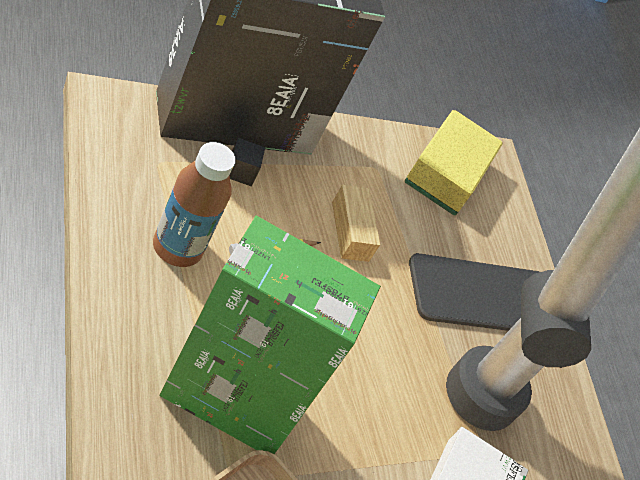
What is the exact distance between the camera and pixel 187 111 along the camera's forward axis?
100.5 centimetres

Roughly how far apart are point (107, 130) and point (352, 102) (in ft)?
4.493

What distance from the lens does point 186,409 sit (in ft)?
2.811

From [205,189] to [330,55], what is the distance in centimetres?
19.4

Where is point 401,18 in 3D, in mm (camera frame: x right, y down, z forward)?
(198, -537, 2587)

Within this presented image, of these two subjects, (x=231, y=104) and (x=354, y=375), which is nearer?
(x=354, y=375)

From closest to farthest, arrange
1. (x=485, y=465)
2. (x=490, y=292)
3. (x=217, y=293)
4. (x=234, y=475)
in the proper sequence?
(x=217, y=293) < (x=234, y=475) < (x=485, y=465) < (x=490, y=292)

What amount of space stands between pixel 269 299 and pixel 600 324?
1596 millimetres

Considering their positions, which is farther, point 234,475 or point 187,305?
point 187,305

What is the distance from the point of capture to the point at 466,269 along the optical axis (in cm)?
105.7

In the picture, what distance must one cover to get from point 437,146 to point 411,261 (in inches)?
5.44

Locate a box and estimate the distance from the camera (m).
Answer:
(269, 337), 0.758 m

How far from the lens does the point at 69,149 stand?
980 millimetres

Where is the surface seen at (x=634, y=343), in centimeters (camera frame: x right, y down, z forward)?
(64.9, 21.4, 220.0)

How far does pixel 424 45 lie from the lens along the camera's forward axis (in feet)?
8.381

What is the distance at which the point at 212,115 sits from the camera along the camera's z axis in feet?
3.329

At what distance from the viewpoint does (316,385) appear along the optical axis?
775mm

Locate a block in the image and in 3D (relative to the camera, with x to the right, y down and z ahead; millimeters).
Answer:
(355, 223), at (34, -16, 1012)

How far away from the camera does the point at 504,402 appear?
3.074ft
